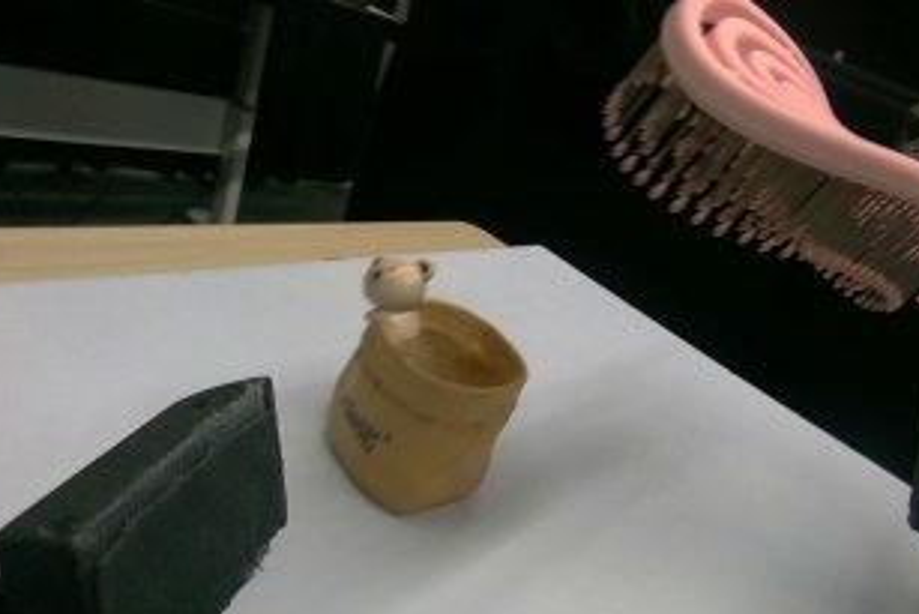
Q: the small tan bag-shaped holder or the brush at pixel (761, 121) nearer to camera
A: The brush
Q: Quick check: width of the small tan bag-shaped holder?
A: Around 76 mm
